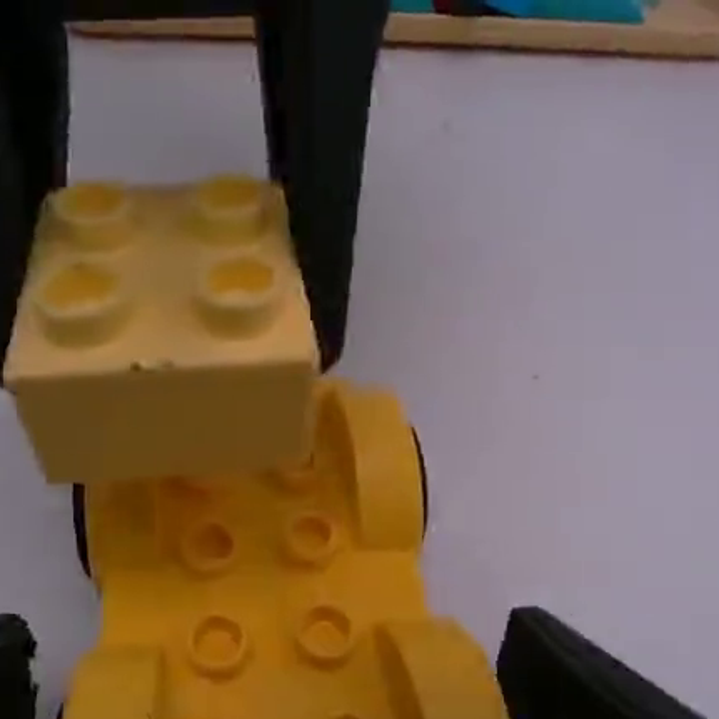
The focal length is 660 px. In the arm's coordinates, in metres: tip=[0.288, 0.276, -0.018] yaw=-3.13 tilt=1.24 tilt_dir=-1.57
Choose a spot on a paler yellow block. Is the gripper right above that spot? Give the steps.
Paler yellow block: at (165, 357)
Spot straight below the gripper: (270, 647)
Gap right in the picture ≈ -0.013 m
Gap up in the picture ≈ 0.009 m
Picture right, in the arm's axes = (cos(yaw), sin(yaw)) = (cos(-3.13), sin(-3.13)) = (-1.000, -0.012)
Picture up, in the arm's axes = (-sin(yaw), cos(yaw)) = (0.012, -1.000)
Move = gap right × picture right + gap up × picture up = -0.013 × (-1.000, -0.012) + 0.009 × (0.012, -1.000) = (0.013, -0.009) m
New position = tip + move = (0.288, 0.276) + (0.013, -0.009) = (0.301, 0.267) m
Distance to move = √(0.013² + (-0.009)²) = 0.016 m
Lined up (within 0.02 m)? 0.016 < 0.02, so yes
